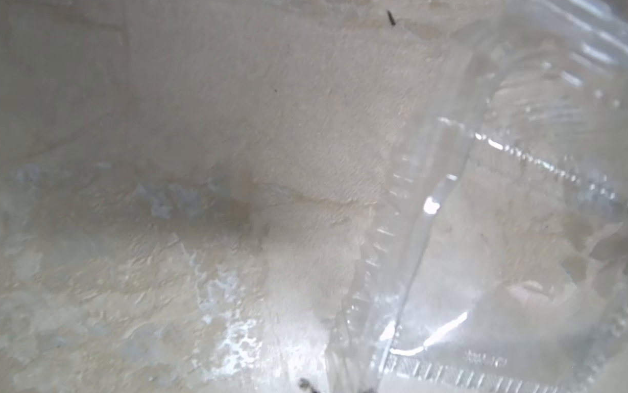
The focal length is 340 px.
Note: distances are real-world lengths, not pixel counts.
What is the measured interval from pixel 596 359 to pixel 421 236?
11.9 cm

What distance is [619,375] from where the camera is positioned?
0.526 ft

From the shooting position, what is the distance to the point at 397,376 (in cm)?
14.0

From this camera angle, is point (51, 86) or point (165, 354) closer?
point (51, 86)

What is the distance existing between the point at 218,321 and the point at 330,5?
105 millimetres

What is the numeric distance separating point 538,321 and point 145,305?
162 mm

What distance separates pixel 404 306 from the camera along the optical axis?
134 millimetres

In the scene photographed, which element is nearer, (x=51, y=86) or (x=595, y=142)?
(x=51, y=86)

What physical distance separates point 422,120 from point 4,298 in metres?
0.144

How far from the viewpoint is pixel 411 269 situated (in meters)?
0.131

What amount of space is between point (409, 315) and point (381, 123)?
0.073 meters

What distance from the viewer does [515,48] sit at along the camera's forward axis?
0.118 m

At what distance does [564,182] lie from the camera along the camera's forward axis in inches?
5.18

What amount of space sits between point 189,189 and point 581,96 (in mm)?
146

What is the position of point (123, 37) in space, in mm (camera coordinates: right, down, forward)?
(-51, -40, 101)

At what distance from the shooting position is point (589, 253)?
141mm

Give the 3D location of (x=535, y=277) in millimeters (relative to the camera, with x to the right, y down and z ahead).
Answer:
(97, 33, 140)

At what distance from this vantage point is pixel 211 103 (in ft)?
0.353

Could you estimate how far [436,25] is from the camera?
11.5cm

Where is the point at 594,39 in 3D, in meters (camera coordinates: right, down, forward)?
(0.105, -0.055, 0.120)

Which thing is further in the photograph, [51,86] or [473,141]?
[473,141]
